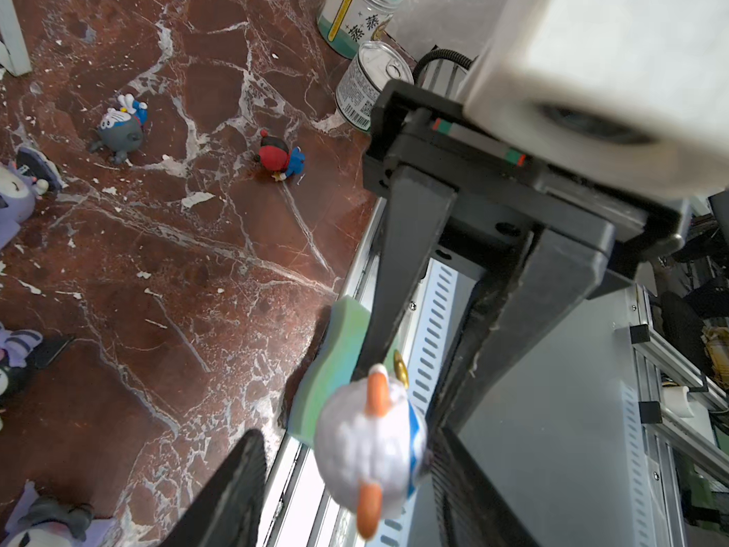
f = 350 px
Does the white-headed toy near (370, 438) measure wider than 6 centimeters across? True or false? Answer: false
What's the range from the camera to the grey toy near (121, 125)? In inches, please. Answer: Looks like 10.3 inches.
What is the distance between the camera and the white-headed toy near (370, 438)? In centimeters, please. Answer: It's about 8.0 centimeters away.
